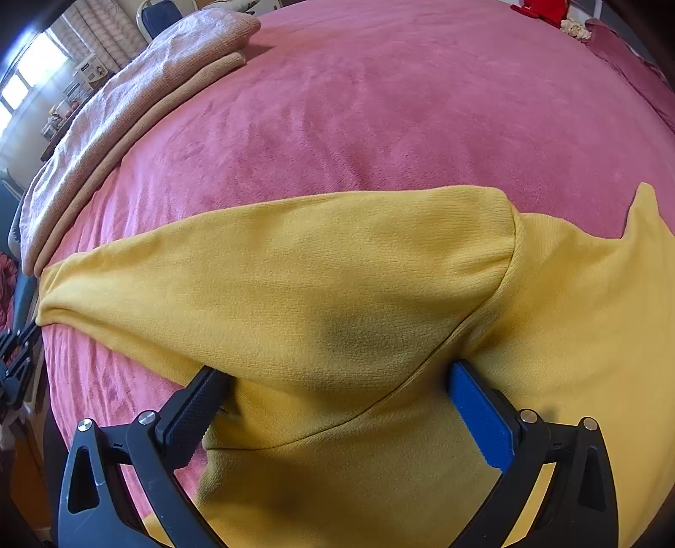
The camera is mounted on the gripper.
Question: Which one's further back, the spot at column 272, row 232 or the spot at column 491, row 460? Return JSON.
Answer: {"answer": "spot at column 272, row 232"}

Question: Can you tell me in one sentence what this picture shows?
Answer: A two-fingered gripper reaches down to a yellow knit garment spread on a pink, soft-looking surface, with folded fabric and a bright window off to the upper left.

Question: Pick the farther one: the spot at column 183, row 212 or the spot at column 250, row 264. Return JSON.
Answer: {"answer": "spot at column 183, row 212"}

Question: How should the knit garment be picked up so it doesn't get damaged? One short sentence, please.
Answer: Pinch a fold of the fabric gently and lift slowly so the knit doesn't stretch or snag.

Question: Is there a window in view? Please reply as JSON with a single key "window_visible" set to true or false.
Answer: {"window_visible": true}

